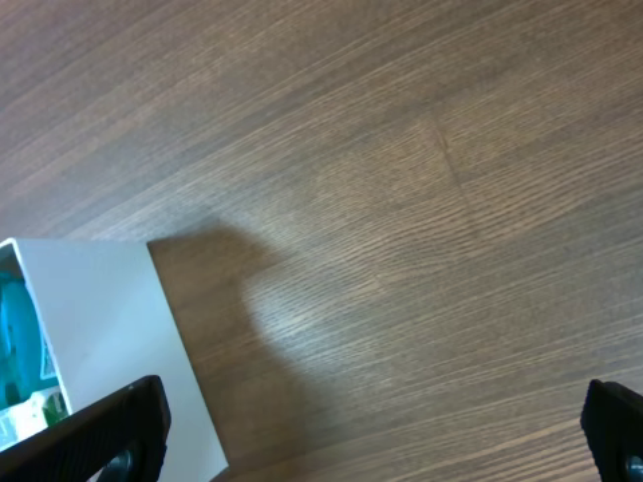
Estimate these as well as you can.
The range from the camera to the bottle is 23.0 centimetres.
The side-to-side move that centers the gripper on the bottle is 20.3 centimetres left.
